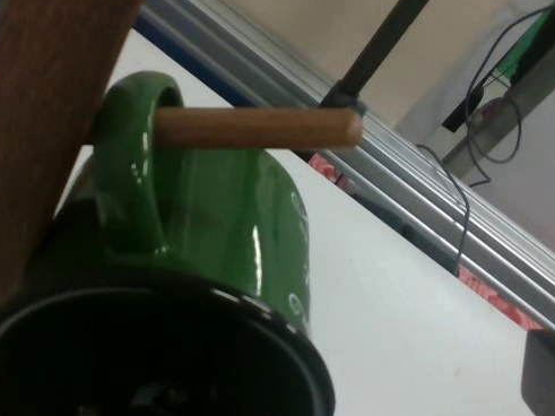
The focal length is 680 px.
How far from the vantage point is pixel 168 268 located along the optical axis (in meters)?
0.145

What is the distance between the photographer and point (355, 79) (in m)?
0.691

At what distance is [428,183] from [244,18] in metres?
0.308

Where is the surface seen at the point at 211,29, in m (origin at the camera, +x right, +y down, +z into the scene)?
(-0.080, -0.217, 0.836)

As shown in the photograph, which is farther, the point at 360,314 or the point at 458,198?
the point at 458,198

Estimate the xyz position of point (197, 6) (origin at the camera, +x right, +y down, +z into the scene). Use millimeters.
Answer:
(-96, -242, 824)

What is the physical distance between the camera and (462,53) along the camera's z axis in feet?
2.935

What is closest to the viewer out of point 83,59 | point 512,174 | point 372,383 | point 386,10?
point 83,59

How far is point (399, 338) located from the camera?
0.582m

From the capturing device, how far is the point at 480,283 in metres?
0.908

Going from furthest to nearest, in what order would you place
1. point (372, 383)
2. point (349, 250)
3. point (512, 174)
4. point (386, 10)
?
point (512, 174) > point (386, 10) > point (349, 250) > point (372, 383)

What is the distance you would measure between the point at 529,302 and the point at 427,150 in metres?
0.230

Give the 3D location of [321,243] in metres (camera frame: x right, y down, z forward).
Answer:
(0.039, 0.032, 0.612)

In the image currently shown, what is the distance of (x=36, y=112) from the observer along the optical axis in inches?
5.75

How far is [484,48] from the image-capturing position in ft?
3.051

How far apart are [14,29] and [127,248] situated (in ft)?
0.162

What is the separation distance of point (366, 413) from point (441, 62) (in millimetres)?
481

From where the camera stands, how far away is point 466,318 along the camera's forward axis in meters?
0.641

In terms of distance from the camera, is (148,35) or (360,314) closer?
(360,314)

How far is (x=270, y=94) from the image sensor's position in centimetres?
84.8

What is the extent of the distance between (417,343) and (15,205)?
1.567 ft

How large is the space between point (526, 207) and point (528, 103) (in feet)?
0.508
